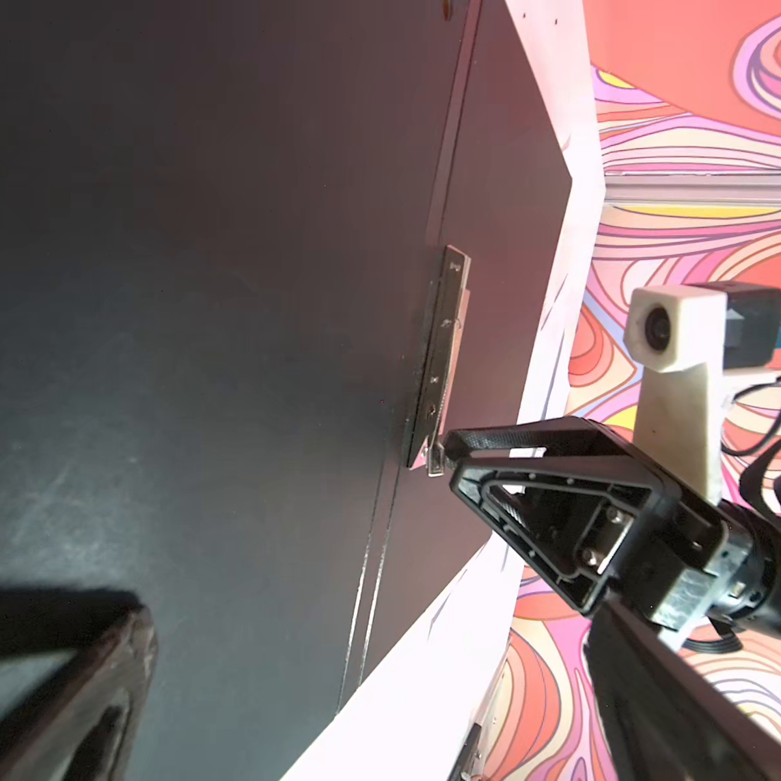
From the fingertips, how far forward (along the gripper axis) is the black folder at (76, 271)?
12 mm
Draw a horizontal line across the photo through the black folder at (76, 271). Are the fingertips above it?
no
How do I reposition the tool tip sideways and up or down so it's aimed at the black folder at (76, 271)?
47 mm to the left / 71 mm up
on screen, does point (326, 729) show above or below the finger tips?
below
